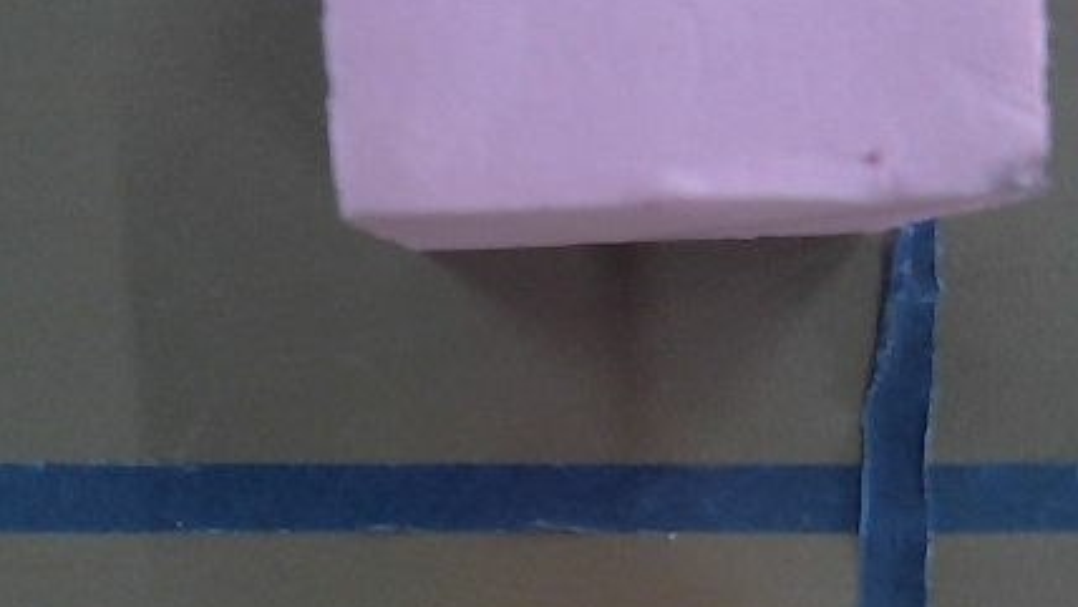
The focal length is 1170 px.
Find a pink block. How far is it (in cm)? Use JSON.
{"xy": [625, 13], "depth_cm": 10.0}
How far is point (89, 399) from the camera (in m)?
0.161
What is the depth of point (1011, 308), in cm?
16.1
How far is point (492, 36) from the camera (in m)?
0.100
